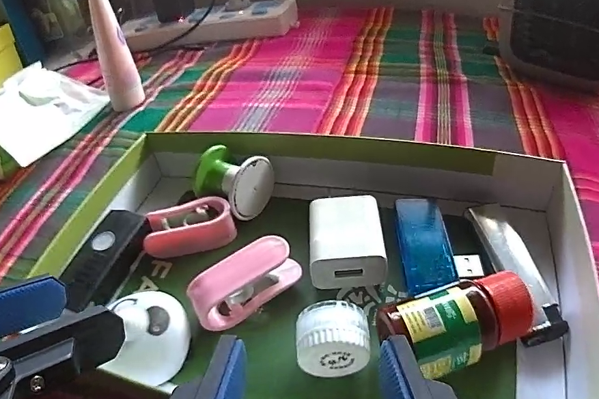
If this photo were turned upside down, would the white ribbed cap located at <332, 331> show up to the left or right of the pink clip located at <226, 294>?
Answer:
Left.
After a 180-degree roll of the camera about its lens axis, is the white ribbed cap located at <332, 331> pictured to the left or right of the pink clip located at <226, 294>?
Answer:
Left.
